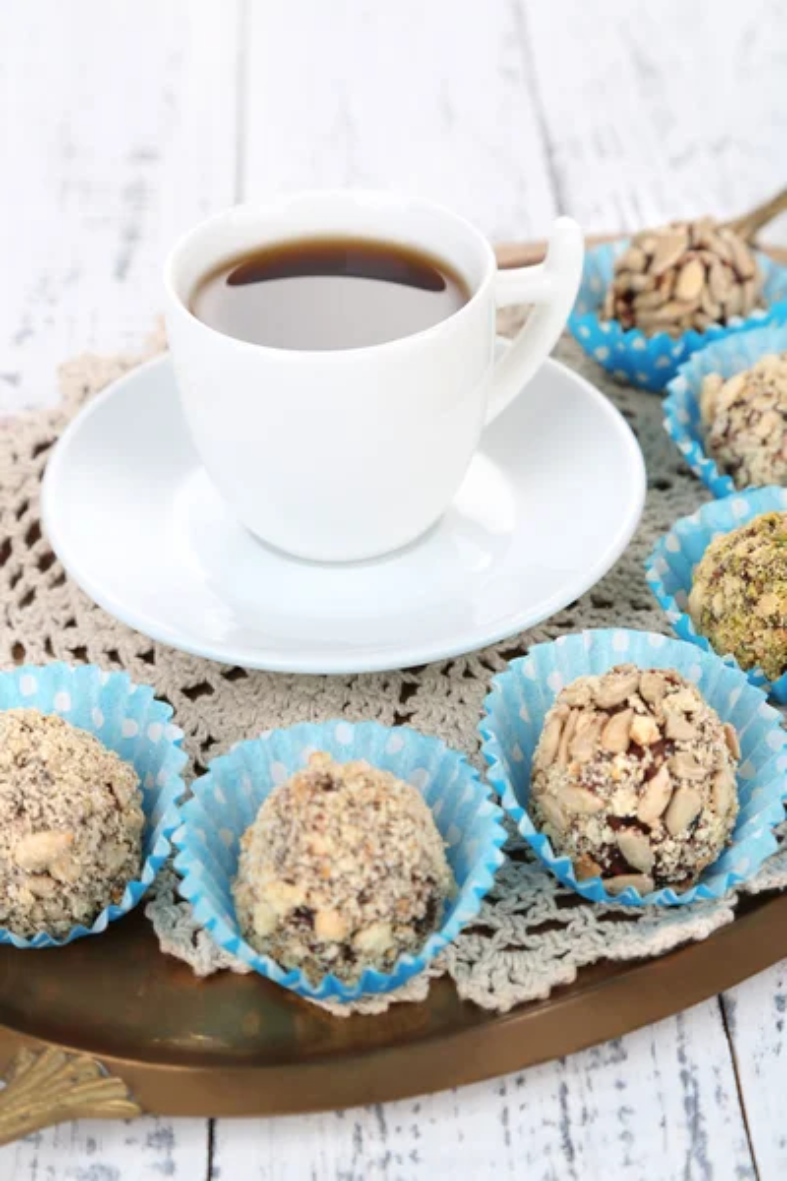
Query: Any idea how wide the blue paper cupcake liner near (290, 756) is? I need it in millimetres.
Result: About 64 millimetres.
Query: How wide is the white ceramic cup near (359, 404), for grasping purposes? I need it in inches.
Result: About 3.7 inches.
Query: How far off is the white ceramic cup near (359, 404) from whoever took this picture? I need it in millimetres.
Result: About 459 millimetres.
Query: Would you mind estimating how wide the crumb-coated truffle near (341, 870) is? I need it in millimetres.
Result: About 41 millimetres.
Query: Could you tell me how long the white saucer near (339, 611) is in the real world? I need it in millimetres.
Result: About 132 millimetres.
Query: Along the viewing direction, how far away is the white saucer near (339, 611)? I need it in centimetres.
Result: About 48.3 centimetres.
